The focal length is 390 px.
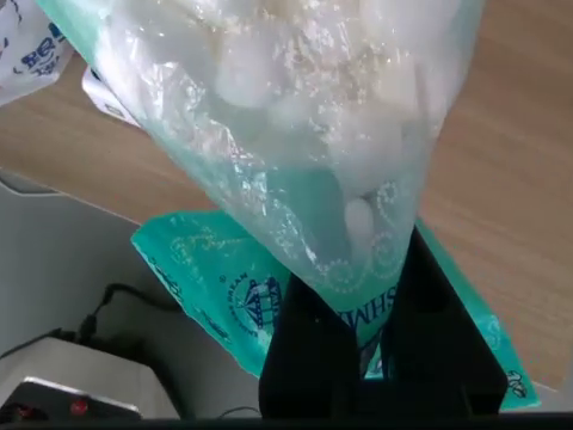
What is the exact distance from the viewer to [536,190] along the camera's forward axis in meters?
0.46

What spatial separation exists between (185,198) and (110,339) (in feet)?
2.58

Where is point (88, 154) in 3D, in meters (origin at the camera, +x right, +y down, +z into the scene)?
(-0.207, -0.064, 0.426)

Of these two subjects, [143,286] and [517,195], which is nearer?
[517,195]

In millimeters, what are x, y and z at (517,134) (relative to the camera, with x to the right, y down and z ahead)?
(293, -102, 468)

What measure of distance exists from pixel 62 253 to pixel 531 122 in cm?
110.5

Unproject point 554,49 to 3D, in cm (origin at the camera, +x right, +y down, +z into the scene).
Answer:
(35.8, -22.2, 48.8)

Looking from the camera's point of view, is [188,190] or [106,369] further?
[106,369]

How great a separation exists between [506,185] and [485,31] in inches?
8.04

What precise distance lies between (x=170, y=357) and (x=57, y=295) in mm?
333

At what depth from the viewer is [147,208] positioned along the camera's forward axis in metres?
0.42

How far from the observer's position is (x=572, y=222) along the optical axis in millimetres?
456

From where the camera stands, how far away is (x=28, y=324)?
1.05 metres

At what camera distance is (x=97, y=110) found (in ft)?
1.42

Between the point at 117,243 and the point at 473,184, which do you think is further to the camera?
the point at 117,243

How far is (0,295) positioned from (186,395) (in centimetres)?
54.4

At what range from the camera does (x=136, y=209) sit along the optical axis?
0.42 metres

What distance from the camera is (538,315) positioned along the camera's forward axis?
1.412 feet

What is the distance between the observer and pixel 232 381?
1.05 metres

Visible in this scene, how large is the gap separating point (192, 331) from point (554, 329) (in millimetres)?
865

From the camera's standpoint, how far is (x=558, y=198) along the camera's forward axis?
45.9 centimetres
